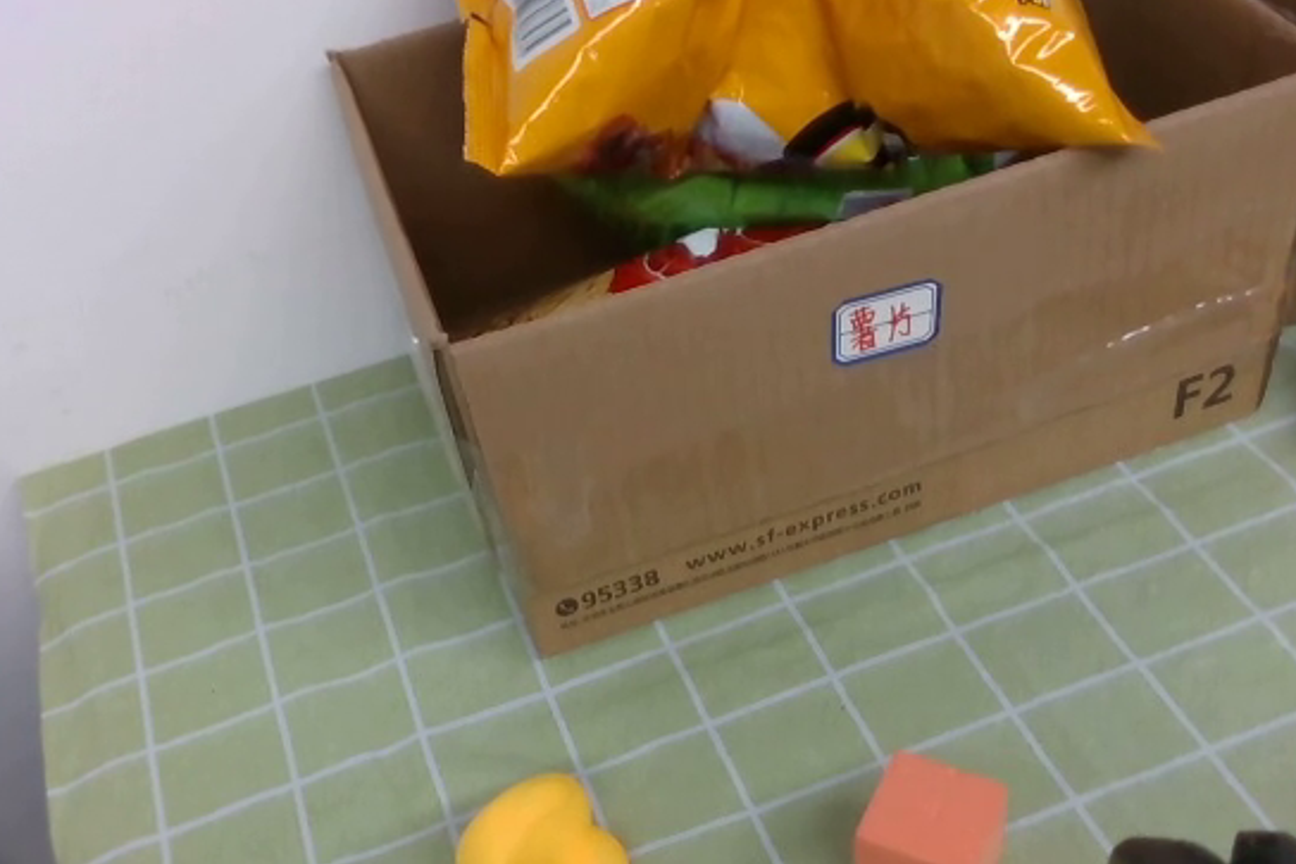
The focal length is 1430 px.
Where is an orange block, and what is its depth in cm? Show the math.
Pixel: (932, 827)
Opposite edges: (863, 819), (994, 863)
Apparent span = √((994 − 863)² + (863 − 819)²) = 138 px
Real span ≈ 4.2 cm
Distance = focal length × real span / apparent span = 1430 × 4.2 / 138 = 43.5 cm
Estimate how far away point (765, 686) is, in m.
0.53
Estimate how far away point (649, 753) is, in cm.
51.5
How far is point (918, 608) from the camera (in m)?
0.55
